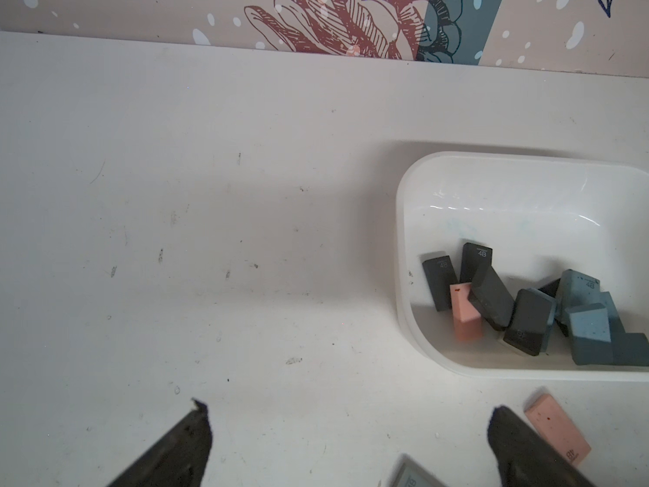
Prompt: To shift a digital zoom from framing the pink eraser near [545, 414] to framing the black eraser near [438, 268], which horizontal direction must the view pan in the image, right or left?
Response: left

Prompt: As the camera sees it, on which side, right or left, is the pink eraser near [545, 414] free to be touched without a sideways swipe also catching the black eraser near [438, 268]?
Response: right

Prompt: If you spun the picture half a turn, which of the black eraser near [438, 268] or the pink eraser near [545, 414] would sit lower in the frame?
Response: the black eraser

